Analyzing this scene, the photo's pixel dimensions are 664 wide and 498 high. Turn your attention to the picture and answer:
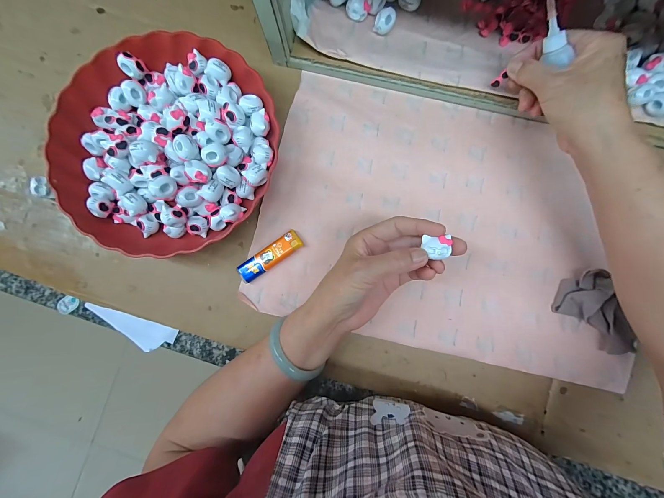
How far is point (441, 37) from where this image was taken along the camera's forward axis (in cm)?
32.6

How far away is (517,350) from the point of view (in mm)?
310

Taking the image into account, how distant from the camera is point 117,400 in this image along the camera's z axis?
3.695 feet

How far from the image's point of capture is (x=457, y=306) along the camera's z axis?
31.6cm

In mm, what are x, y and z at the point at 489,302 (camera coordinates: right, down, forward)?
(179, 61, 318)

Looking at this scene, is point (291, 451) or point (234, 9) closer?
point (291, 451)

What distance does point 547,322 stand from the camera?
1.024 feet

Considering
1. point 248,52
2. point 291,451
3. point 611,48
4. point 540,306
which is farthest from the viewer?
point 248,52

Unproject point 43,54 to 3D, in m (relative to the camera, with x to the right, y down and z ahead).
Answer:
(-0.373, -0.252, 0.361)

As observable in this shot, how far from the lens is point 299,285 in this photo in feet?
1.064

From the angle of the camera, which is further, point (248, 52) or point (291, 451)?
point (248, 52)

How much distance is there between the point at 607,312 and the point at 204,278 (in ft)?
1.425

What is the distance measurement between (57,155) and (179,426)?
0.316 meters

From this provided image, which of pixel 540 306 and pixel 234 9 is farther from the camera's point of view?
pixel 234 9

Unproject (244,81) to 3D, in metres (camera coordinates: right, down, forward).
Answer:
(-0.100, -0.191, 0.318)

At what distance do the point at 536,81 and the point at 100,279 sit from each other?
20.21 inches

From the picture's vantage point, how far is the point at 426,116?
1.105 feet

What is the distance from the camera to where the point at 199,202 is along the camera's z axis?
0.305m

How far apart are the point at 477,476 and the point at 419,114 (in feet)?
1.144

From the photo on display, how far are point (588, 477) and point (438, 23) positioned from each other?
54.0 centimetres

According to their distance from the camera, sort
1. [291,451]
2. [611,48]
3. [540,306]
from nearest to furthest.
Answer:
[291,451] → [611,48] → [540,306]

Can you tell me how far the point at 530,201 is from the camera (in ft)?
1.062

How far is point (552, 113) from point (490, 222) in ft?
0.385
